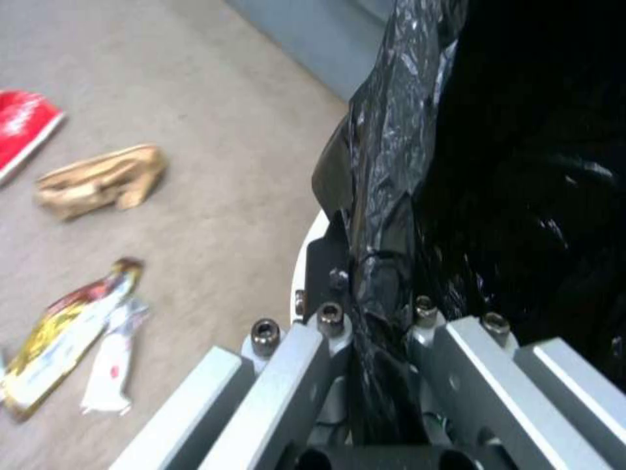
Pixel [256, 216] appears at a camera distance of 0.562 m.
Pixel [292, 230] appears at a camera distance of 0.555 m.
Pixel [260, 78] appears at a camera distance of 0.730 m.
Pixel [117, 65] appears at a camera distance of 0.718 m.
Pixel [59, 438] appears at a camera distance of 0.391 m.
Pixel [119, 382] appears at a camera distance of 0.408 m.
